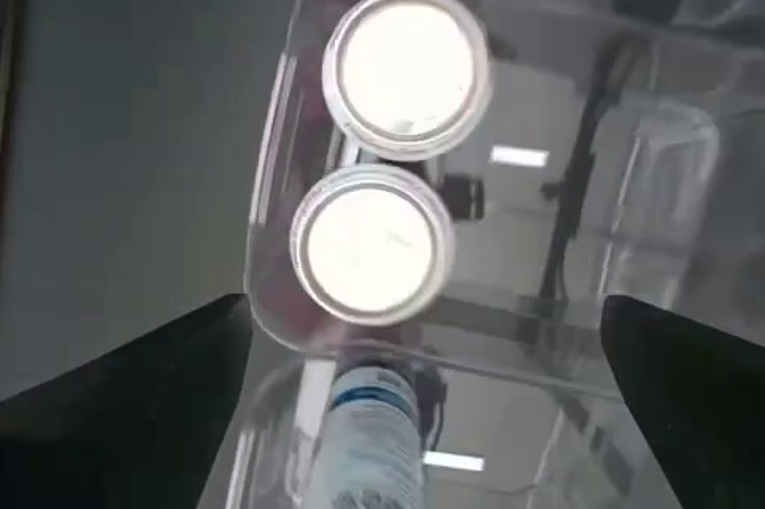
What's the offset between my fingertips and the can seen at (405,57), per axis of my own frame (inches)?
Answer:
Left: 0.2 inches; up: 2.0 inches; forward: 3.8 inches.
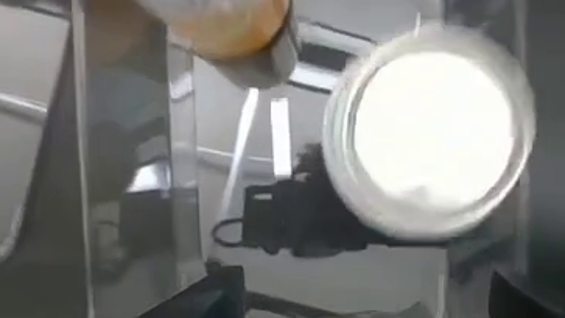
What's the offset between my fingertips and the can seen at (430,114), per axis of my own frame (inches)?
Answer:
Right: 0.8 inches; up: 1.0 inches; forward: 2.0 inches.
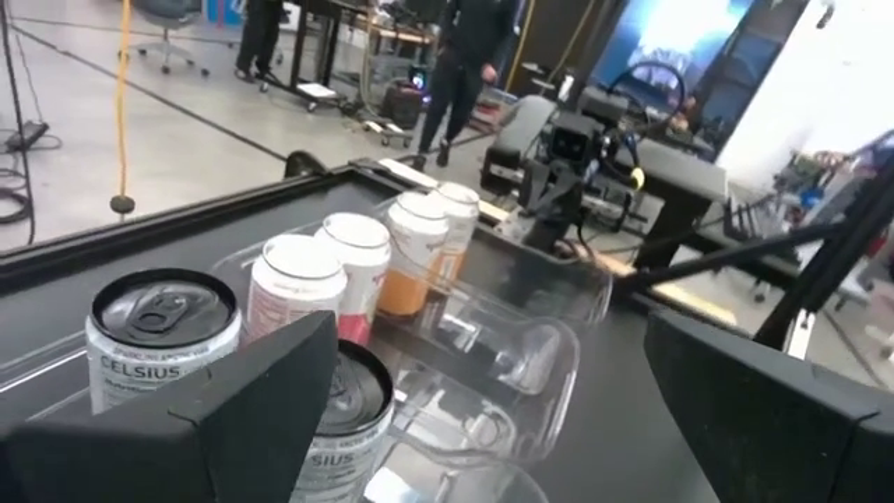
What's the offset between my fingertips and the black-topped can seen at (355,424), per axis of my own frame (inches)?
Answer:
Left: 1.8 inches; down: 2.5 inches; forward: 1.7 inches.
